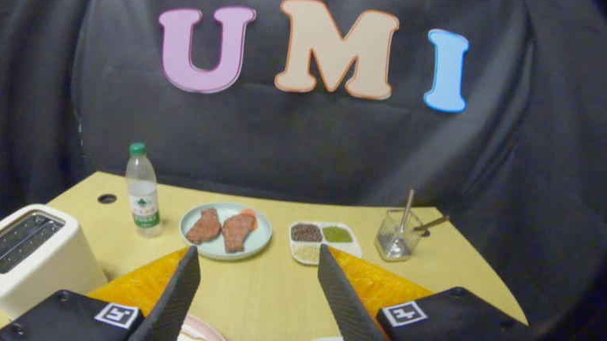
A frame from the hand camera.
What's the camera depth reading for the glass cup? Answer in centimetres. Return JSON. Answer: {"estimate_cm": 48.2}
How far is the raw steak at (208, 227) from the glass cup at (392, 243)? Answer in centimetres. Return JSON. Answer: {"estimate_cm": 41.0}
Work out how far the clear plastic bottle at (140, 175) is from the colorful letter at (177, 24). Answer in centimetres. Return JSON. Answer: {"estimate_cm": 58.8}
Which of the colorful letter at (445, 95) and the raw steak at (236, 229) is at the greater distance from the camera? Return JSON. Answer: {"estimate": "colorful letter"}
